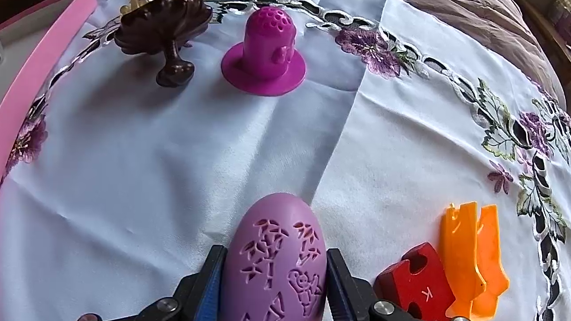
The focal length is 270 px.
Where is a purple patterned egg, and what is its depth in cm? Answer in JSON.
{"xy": [272, 298], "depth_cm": 9.3}
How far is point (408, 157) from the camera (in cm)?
15.4
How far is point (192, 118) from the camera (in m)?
0.150
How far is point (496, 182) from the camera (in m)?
0.155
